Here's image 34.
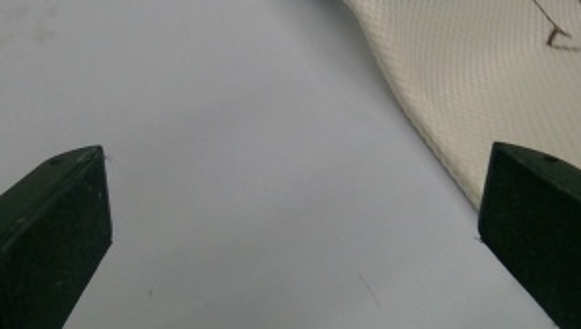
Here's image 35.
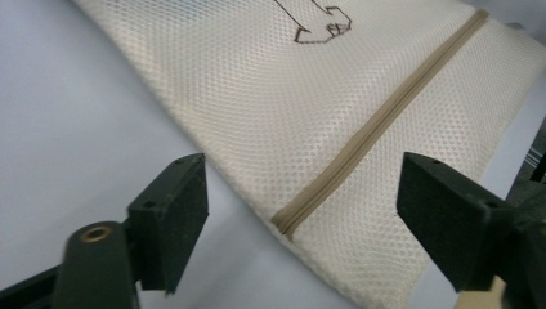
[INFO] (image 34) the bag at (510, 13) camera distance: 252 millimetres.
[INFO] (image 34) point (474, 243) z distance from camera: 181 millimetres.
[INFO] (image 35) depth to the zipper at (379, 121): 190 millimetres.
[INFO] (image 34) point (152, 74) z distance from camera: 215 millimetres.
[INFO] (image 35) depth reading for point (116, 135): 162 millimetres.
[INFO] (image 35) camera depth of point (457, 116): 207 millimetres.
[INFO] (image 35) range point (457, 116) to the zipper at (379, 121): 68 millimetres.
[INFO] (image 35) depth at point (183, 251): 76 millimetres.
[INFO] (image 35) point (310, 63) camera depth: 208 millimetres.
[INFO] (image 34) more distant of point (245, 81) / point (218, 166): Point (245, 81).
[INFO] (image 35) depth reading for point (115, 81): 180 millimetres.
